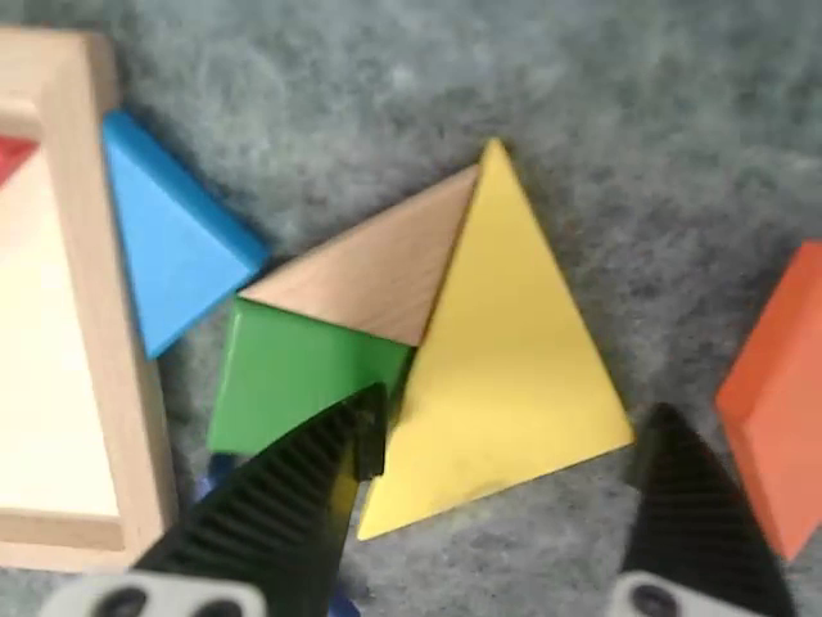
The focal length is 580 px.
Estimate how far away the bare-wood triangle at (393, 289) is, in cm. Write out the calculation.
Real size: about 2.5 cm
Opposite edges: (359, 225), (420, 340)
Apparent size = sqrt((420 - 359)^2 + (340 - 225)^2) = 130 px
Depth = focal length * real size / apparent size = 580 * 2.5 / 130 = 11.2 cm
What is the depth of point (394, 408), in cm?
12.1
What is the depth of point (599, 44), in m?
0.091
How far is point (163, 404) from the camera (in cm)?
13.0
